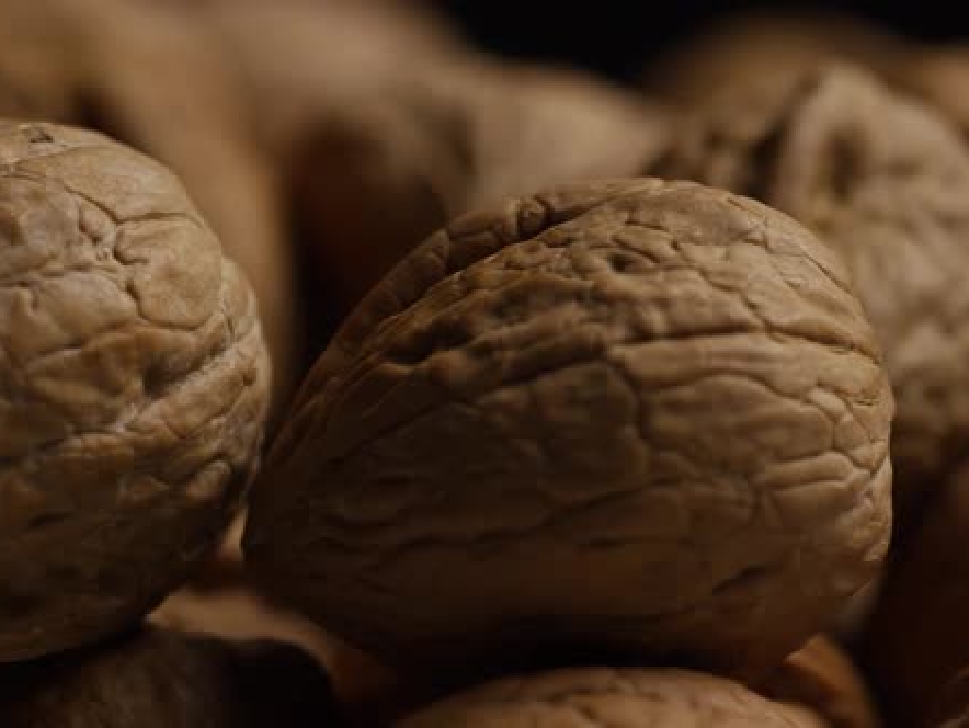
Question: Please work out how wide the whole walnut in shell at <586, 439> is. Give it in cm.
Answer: 2.9 cm.

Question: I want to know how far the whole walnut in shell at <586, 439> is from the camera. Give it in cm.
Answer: 13.0 cm.

